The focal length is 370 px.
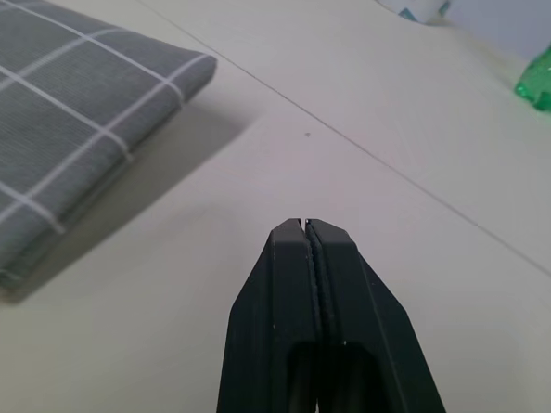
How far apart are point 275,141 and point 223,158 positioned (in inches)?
1.39

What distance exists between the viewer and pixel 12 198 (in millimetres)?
108

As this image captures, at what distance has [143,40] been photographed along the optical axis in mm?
173

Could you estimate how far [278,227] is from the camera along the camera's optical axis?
8.5 centimetres

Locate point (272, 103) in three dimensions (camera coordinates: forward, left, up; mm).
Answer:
(225, 2, 63)

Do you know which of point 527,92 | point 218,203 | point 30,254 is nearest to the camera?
point 30,254

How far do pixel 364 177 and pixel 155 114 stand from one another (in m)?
0.109

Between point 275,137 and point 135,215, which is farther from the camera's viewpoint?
point 275,137

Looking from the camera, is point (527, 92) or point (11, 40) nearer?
point (11, 40)

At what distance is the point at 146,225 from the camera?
0.451 feet

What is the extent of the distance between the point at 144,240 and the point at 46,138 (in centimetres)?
4.8

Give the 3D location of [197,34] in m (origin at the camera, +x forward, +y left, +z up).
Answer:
(0.272, 0.058, 0.128)

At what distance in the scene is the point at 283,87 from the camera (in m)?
0.244

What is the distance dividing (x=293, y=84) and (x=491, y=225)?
14.9 cm

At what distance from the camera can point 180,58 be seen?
170 millimetres

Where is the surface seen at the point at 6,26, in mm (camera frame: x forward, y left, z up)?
(151, 113, 76)

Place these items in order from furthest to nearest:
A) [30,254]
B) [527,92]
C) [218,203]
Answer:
[527,92], [218,203], [30,254]

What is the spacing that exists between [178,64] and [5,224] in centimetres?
10.0

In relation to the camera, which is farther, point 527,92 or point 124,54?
point 527,92

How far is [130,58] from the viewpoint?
158 millimetres

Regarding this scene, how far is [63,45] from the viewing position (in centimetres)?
15.2

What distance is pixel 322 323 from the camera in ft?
0.203

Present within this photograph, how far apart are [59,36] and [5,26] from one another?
0.021 meters
